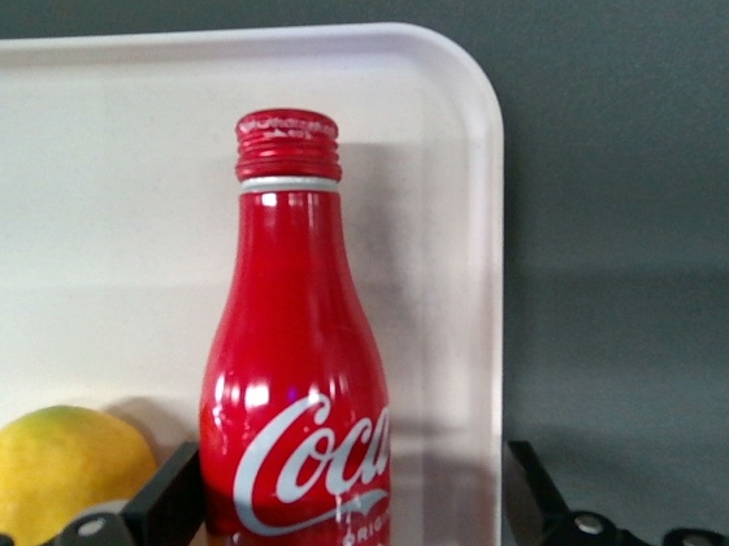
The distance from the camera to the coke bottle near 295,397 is 11.9 cm.
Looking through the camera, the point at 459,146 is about 16.6 cm away.
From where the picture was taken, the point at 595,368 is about 16.4 cm away.
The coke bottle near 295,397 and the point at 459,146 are 9.8 cm apart.
